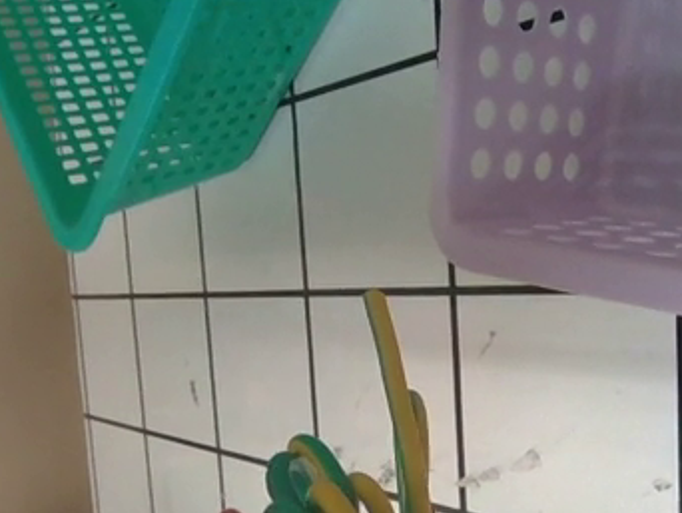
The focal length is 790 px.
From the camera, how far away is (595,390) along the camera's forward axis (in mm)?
295

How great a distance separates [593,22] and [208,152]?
20.4 cm

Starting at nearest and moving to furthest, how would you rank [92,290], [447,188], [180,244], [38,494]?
1. [447,188]
2. [180,244]
3. [92,290]
4. [38,494]

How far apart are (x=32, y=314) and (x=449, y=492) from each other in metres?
0.484

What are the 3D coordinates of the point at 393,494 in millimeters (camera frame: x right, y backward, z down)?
(26, -376, 116)

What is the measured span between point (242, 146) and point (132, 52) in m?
0.122

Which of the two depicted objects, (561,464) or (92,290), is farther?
(92,290)

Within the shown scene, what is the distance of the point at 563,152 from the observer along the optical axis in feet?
0.886

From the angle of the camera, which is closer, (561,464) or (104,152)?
(561,464)

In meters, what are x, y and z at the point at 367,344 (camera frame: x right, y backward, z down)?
(0.013, -0.385, 0.043)

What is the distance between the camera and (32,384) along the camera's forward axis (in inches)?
27.45

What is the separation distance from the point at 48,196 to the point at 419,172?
190 mm

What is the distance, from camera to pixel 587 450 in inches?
11.72

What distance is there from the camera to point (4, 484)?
2.221ft

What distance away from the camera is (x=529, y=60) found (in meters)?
0.253

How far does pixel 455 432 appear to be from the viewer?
1.136ft

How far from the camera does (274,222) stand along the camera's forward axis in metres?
0.435

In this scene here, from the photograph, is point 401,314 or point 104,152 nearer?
point 401,314

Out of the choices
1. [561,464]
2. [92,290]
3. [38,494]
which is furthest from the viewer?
[38,494]

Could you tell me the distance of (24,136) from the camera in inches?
16.64

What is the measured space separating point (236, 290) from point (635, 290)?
0.997 feet

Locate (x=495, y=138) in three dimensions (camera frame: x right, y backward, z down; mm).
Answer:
(47, -248, -35)

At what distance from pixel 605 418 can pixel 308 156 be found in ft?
0.656
